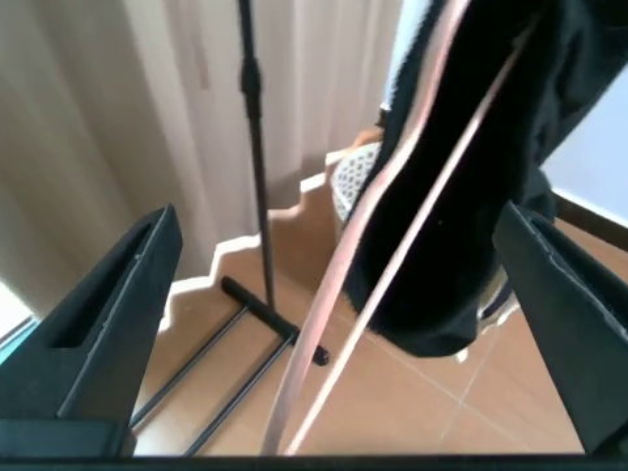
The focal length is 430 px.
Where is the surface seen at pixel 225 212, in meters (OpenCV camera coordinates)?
(-0.232, -0.060, 1.114)

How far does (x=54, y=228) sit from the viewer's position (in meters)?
0.765

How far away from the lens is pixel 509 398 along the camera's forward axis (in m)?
1.149

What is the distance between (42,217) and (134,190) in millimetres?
176

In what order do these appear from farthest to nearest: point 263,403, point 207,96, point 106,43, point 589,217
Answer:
point 589,217 > point 263,403 > point 207,96 > point 106,43

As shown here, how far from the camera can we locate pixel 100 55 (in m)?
0.659

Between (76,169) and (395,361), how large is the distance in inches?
37.35

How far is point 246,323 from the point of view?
1280mm

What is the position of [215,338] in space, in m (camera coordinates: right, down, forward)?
(-0.287, 0.299, 1.231)

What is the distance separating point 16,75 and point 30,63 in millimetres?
26

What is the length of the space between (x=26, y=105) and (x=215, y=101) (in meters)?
0.345

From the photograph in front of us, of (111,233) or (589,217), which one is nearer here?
(111,233)

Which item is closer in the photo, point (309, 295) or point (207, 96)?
point (207, 96)

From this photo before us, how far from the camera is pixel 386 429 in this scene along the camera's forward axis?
3.638 ft

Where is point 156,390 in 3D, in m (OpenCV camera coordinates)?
(-0.426, 0.420, 1.136)

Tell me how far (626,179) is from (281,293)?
46.14 inches

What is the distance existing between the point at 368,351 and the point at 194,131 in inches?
30.75

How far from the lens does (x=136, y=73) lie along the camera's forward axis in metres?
0.719

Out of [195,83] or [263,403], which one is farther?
[263,403]

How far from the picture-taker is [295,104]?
3.467 ft

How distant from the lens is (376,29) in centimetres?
112.5

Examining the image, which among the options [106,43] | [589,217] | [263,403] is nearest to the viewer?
[106,43]

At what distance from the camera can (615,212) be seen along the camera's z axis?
1455 millimetres
